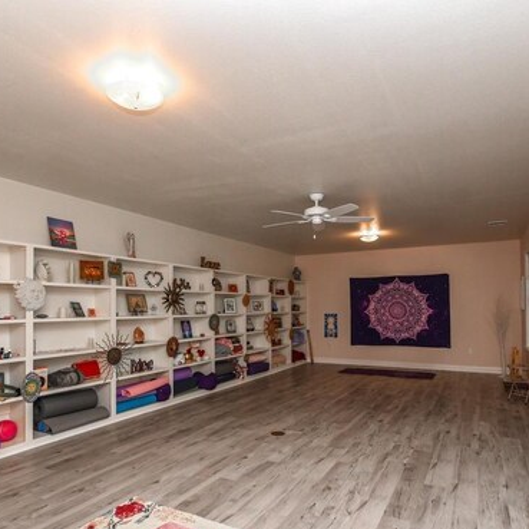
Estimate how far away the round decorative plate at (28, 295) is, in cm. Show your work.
Opposite edges: (30, 278), (30, 311)
True span ≈ 31.5 cm
Span in pixels = 311 - 278 = 33 px
Focal length ≈ 390 px
Distance from the camera = focal length * true span / span in pixels = 390 * 31.5 / 33 = 372.3 cm
